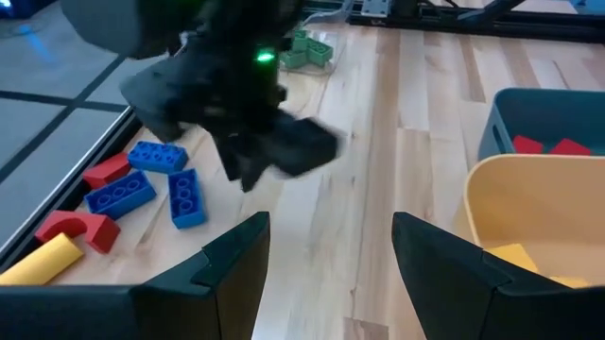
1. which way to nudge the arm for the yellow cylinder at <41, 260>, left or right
The yellow cylinder at <41, 260>? left.
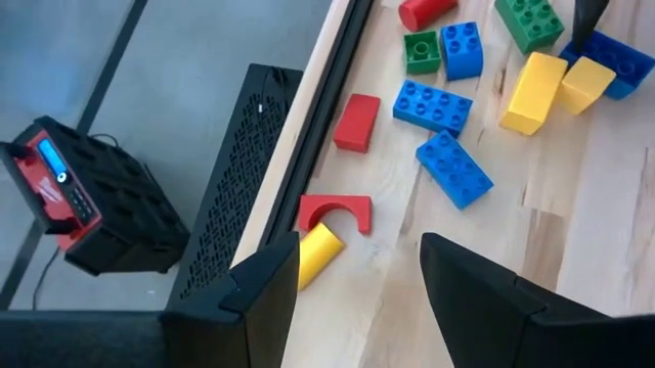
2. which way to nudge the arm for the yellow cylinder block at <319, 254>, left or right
The yellow cylinder block at <319, 254>? left.
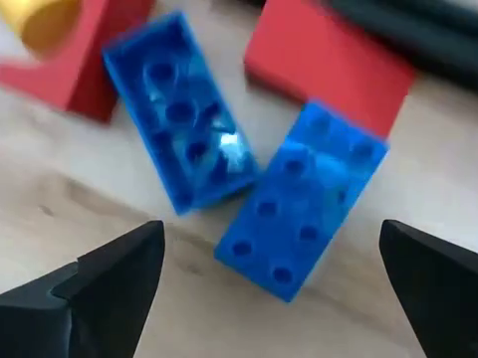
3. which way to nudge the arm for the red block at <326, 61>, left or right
The red block at <326, 61>? right.
